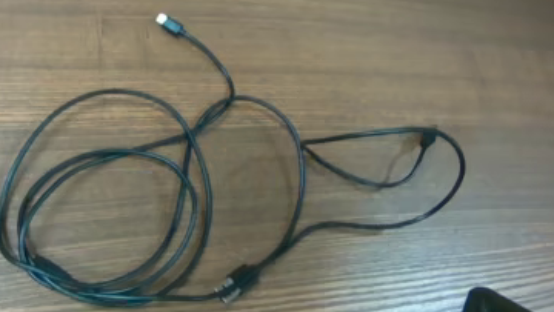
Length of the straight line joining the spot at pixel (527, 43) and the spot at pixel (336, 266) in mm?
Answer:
384 millimetres
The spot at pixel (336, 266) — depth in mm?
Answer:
367 millimetres
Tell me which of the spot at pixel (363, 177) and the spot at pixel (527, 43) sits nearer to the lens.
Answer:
the spot at pixel (363, 177)
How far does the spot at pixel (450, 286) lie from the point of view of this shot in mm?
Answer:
398 millimetres
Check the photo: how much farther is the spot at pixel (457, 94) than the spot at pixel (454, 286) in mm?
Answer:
101 millimetres
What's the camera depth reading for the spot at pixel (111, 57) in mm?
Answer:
371 millimetres
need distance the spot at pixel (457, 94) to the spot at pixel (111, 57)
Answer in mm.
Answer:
329 millimetres
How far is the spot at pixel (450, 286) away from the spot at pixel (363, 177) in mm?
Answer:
103 millimetres
